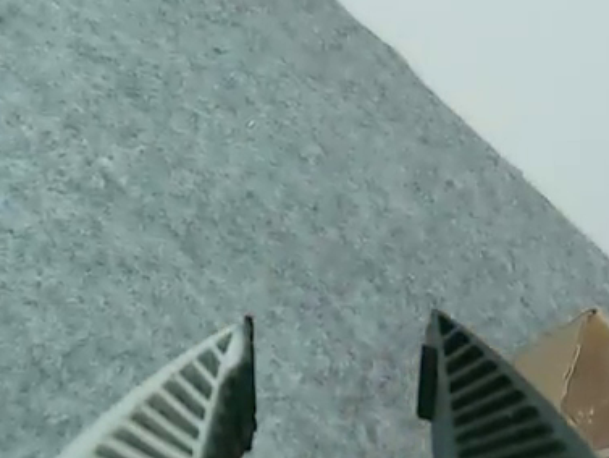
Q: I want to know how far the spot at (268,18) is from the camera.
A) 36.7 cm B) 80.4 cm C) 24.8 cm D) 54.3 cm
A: A)
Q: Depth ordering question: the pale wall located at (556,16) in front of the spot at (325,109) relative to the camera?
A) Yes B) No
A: B)
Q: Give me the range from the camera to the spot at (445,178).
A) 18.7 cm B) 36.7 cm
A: B)
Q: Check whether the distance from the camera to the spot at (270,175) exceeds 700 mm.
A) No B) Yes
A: A)
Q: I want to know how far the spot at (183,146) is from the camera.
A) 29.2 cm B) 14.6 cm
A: A)
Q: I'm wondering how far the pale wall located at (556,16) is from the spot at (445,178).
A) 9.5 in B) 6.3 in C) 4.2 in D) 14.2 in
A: B)
